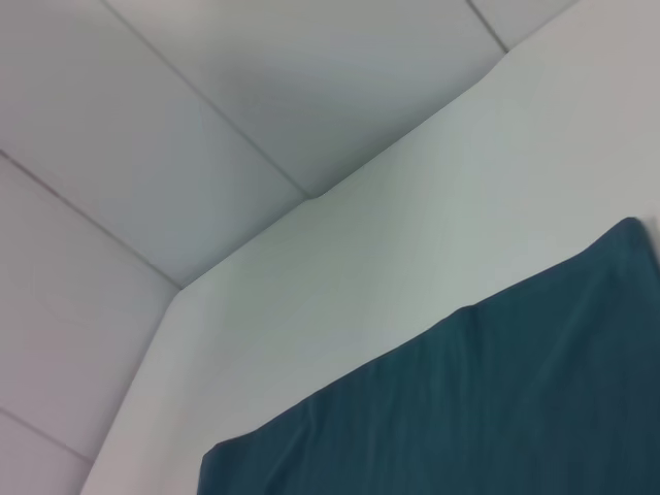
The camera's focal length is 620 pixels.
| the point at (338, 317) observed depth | 722 millimeters |
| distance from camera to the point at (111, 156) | 1077 millimeters |
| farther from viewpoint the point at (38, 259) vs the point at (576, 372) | The point at (38, 259) |
